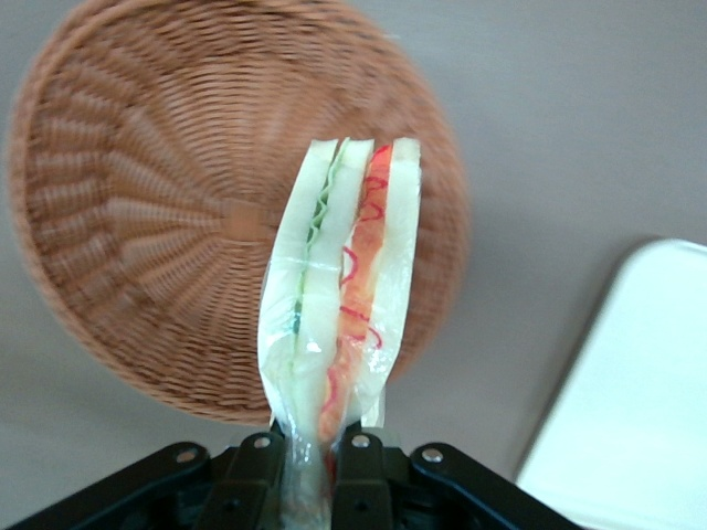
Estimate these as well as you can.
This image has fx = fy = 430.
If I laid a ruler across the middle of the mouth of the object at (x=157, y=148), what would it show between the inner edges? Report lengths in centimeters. about 27.8 cm
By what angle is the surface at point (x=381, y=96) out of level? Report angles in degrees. about 64 degrees
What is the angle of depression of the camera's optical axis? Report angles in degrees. about 71 degrees
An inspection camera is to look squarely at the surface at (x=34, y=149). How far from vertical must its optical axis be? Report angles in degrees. about 61 degrees
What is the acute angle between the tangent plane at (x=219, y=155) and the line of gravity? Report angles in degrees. about 87 degrees
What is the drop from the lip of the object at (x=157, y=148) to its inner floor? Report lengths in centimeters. about 4.4 cm
